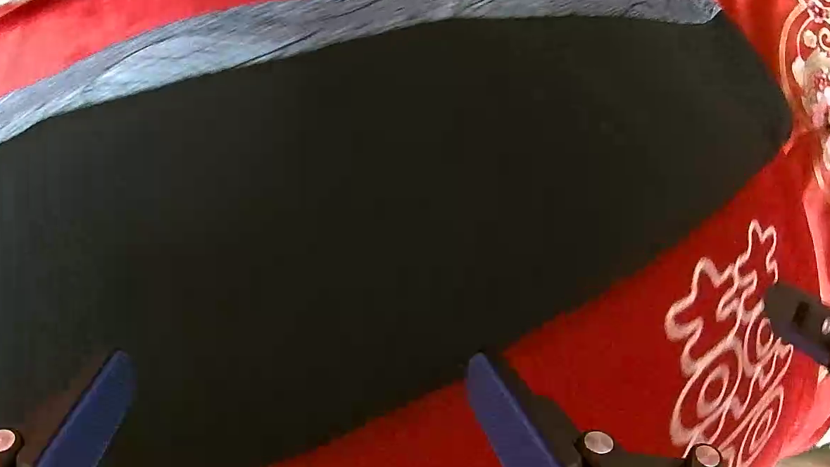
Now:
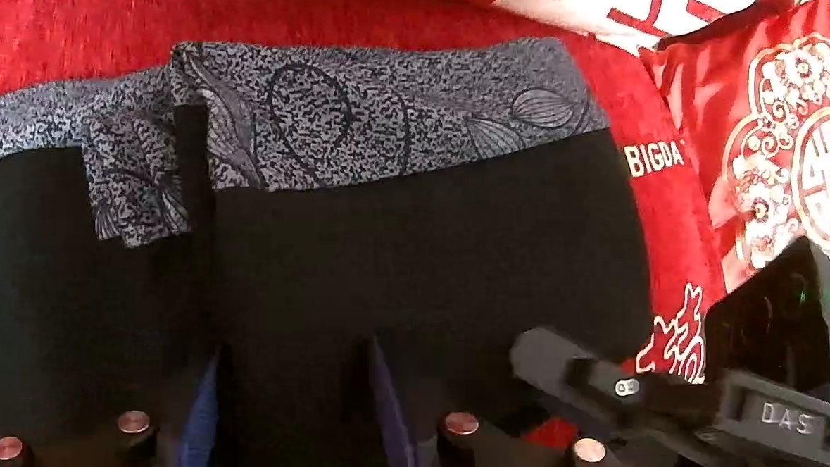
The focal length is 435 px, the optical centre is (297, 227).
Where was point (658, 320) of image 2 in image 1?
[700, 260]
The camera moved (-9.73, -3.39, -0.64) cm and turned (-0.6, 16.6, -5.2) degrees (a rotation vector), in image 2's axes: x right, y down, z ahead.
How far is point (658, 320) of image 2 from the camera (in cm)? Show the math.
Match in image 1: (700, 260)
Lens distortion: too large to triangulate
Estimated depth ≈ 24.0 cm
